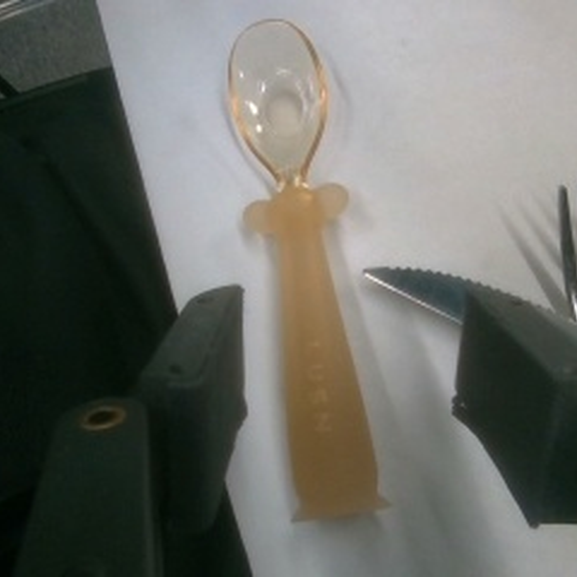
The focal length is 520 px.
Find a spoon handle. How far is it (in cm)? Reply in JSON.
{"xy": [328, 426], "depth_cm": 11.6}
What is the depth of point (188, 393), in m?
0.07
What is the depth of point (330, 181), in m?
0.15
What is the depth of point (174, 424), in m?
0.07
